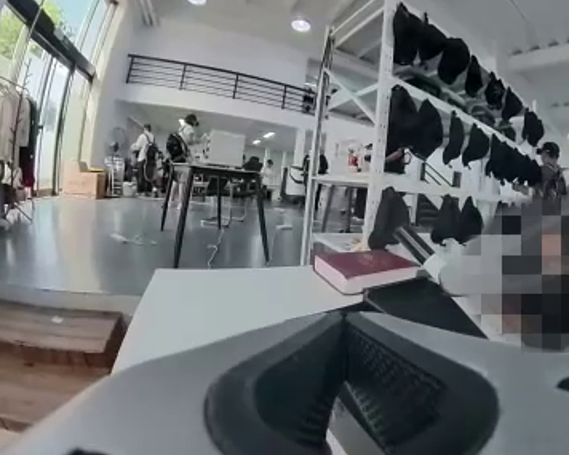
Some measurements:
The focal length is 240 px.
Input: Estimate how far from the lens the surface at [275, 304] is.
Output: Around 44.1 centimeters.
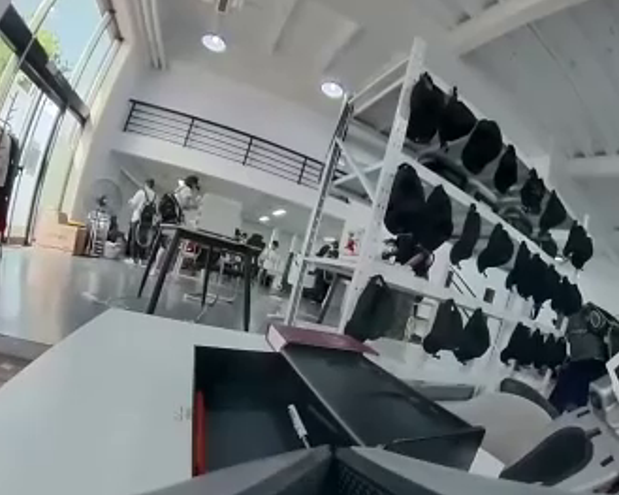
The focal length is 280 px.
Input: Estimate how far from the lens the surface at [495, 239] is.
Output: Around 117.3 centimeters.
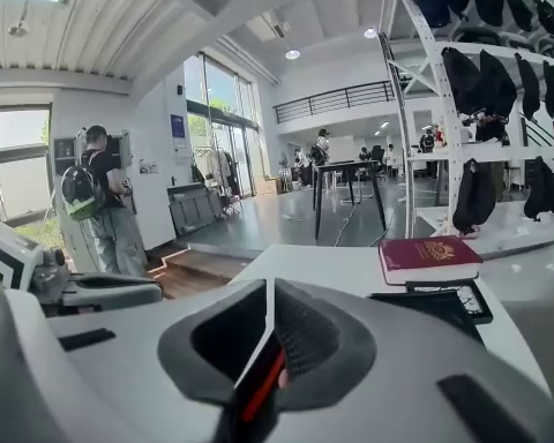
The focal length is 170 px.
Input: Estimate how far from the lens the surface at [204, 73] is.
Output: Around 324.5 centimeters.
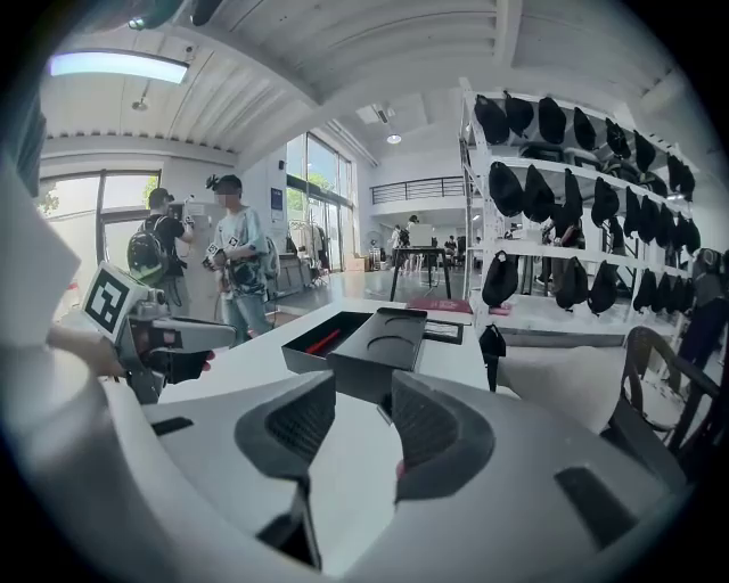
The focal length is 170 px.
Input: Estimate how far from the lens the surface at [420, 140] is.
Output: Around 481.0 centimeters.
